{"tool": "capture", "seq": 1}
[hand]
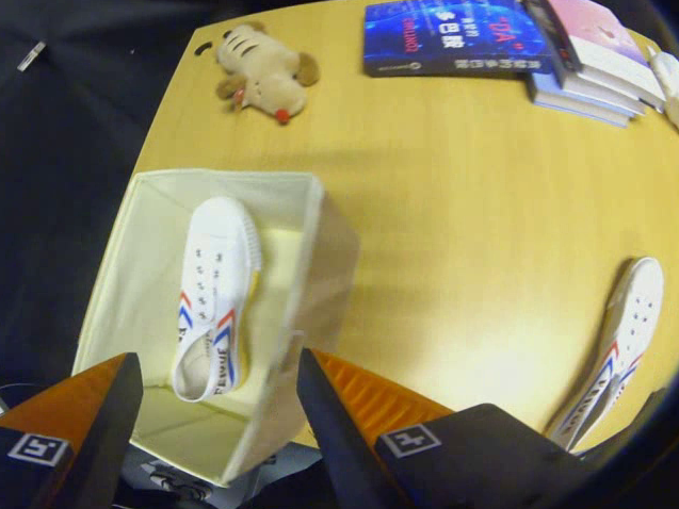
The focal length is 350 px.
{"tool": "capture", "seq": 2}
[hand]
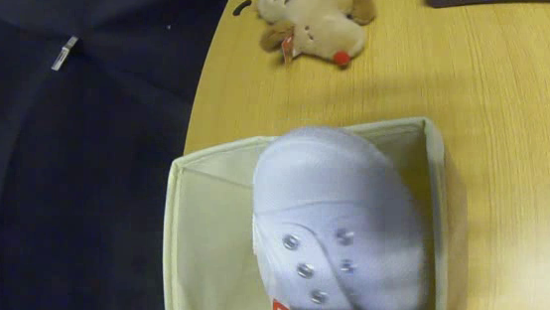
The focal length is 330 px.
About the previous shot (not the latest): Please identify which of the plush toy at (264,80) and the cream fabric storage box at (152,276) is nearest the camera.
cream fabric storage box
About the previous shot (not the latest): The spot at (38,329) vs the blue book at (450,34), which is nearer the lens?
blue book at (450,34)
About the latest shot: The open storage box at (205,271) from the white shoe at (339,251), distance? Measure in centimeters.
16.1
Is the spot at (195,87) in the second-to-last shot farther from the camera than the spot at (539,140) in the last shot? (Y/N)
Y
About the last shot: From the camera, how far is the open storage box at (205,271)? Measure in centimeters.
25.2
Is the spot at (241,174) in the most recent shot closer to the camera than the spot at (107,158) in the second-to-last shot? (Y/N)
Y
